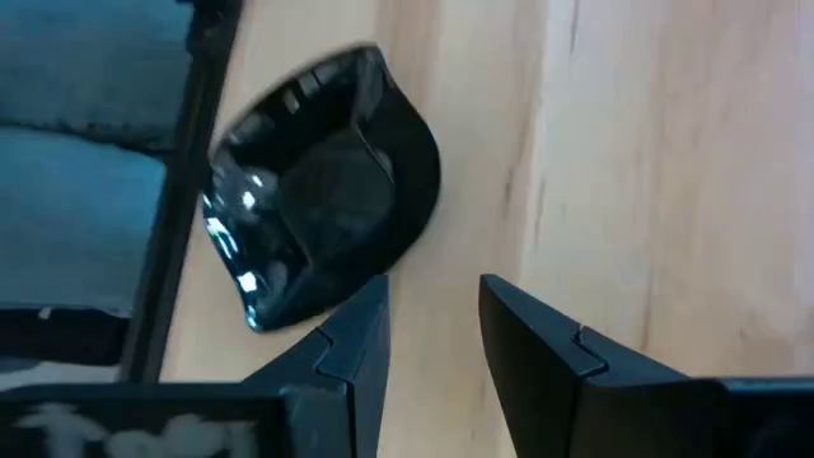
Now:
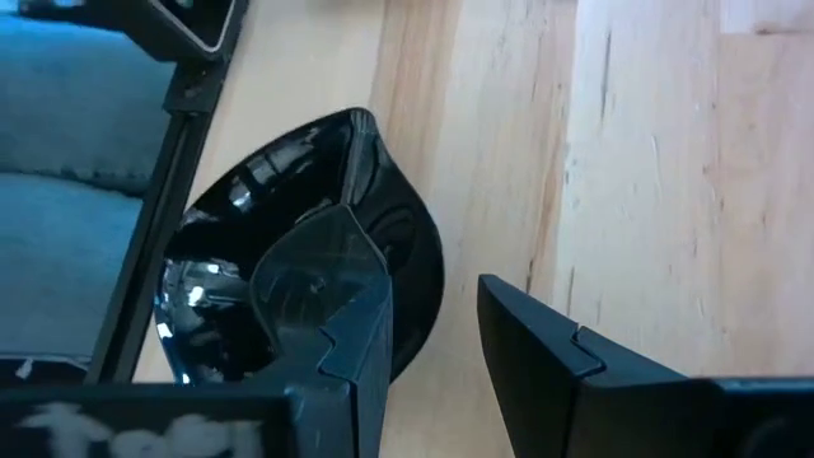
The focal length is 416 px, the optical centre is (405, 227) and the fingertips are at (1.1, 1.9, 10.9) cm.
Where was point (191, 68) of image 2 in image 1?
[208, 7]
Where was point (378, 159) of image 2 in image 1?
[385, 90]
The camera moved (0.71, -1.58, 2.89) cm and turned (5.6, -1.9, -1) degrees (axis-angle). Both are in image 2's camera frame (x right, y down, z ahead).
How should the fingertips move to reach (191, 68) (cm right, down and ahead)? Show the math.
In image 1: (208, 7)
Lens distortion: small
With the camera's turn undone = (208, 7) rotated by (-5.6, 1.9, 1) degrees = (236, 56)
Parallax in x = 236 − 191 = 45 px
Pixels from centre = 236 − 405 = -169 px
Depth = (focal length × move right − pixels from centre × move ahead) / parallax = (416 × 0.71 − (-169) × 2.89) / 45 = (295.36 − (-488.41)) / 45 = 783.77 / 45 = 17.4 cm
Right of the camera = (x − centre x) × depth / focal length = (191 − 405) × 17.4 / 416 = -9.0 cm
Down from the camera = (y − centre y) × depth / focal length = (68 − 227) × 17.4 / 416 = -6.7 cm
Offset = (right, down, depth) − fingertips = (-9.0, -6.7, 17.4) − (1.1, 1.9, 10.9) = (-10.1, -8.6, 6.5) cm
Between the fingers? no
